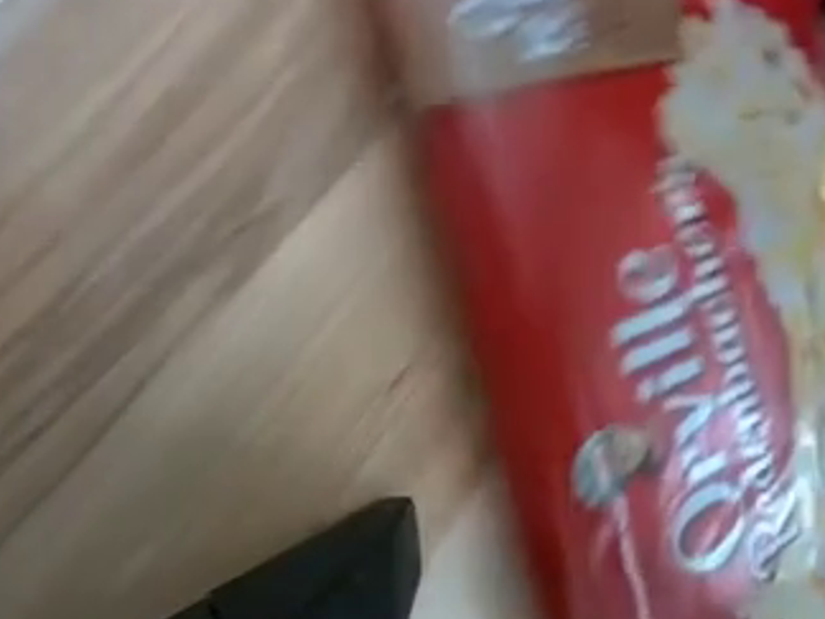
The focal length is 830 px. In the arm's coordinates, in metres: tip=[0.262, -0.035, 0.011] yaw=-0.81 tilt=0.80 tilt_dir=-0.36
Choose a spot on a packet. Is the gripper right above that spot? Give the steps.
Packet: at (711, 355)
Where the gripper would land: (581, 524)
Gap right in the image ≈ 0.023 m
Gap up in the image ≈ 0.024 m
Image right, in the arm's axes = (cos(yaw), sin(yaw)) = (cos(-0.81), sin(-0.81)) = (0.689, -0.724)
Image up, in the arm's axes = (-sin(yaw), cos(yaw)) = (0.724, 0.689)
Move = gap right · image right + gap up · image up = 0.023 · (0.689, -0.724) + 0.024 · (0.724, 0.689) = (0.033, 0.000) m
Target = tip + move = (0.262, -0.035) + (0.033, 0.000) = (0.295, -0.035) m
Distance to move = √(0.033² + 0.000²) = 0.033 m
Lined up (within 0.02 m)? 0.033 ≥ 0.02, so no
